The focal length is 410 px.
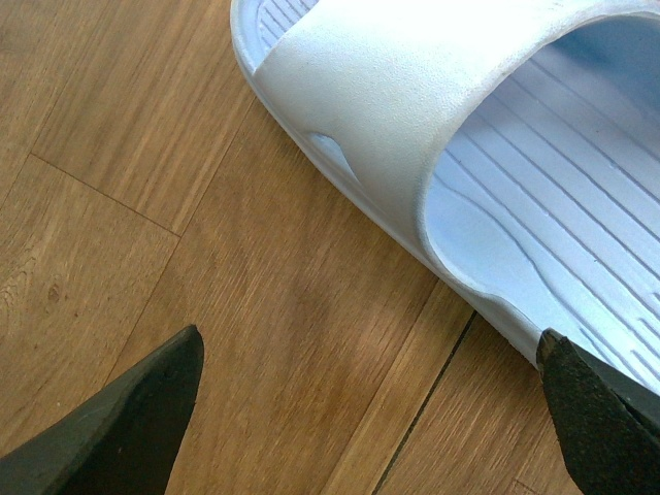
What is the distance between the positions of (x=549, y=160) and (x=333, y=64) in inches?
3.05

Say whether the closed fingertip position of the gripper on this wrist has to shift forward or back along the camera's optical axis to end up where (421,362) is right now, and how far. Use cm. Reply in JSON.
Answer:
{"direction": "forward", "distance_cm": 4.6}

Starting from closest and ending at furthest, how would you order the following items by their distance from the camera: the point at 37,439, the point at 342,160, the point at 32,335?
the point at 37,439
the point at 342,160
the point at 32,335

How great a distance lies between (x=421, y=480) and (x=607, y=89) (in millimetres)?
144

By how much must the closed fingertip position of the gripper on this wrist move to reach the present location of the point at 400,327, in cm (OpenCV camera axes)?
(1.7, 0.6, 4.9)

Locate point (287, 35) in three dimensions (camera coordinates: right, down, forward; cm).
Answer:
(-1.3, -6.6, 12.4)

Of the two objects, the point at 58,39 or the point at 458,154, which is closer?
the point at 458,154

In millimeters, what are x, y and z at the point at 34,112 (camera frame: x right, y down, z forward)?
(-153, -73, 212)

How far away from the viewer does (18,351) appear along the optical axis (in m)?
0.195

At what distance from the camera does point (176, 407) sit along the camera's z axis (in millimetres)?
86

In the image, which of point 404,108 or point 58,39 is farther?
point 58,39

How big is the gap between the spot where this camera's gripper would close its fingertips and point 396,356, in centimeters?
5.3

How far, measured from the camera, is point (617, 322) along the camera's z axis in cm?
12.1

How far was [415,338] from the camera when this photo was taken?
0.489ft

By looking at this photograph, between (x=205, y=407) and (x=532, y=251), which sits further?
(x=205, y=407)

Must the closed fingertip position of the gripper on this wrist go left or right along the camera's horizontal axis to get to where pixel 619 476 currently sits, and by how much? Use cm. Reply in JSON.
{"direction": "right", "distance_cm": 4.4}

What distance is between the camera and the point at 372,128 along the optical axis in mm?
102

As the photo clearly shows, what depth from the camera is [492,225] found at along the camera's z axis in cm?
13.5

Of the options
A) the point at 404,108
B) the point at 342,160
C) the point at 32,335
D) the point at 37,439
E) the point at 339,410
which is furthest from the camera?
the point at 32,335

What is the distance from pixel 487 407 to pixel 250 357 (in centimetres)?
9.0

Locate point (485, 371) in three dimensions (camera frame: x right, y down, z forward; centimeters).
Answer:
(5.4, 4.1, 14.1)

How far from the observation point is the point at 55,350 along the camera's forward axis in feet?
0.622

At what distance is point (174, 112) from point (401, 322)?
0.138 meters

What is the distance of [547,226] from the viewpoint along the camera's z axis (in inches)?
5.15

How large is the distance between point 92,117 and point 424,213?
7.21 inches

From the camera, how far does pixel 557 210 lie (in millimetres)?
131
